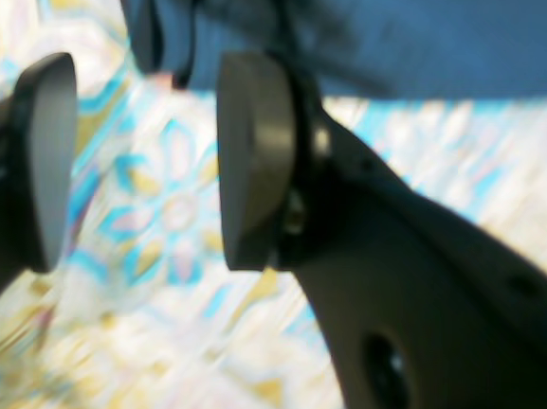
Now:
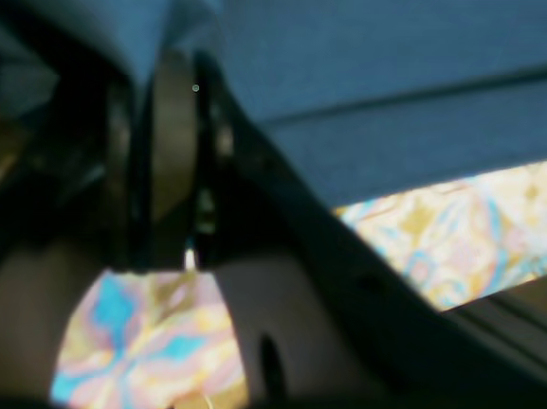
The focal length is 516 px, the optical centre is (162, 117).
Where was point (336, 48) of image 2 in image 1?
hidden
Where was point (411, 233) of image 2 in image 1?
hidden
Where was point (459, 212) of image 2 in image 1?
hidden
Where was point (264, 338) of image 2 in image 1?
on the gripper
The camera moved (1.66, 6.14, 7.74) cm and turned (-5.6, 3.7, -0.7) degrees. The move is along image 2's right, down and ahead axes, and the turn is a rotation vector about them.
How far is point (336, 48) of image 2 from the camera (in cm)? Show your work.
Match in image 1: hidden, so can't triangulate
Depth by eye ≈ 16.0 cm
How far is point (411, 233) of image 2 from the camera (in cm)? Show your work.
Match in image 1: hidden, so can't triangulate
Depth by eye ≈ 19.4 cm
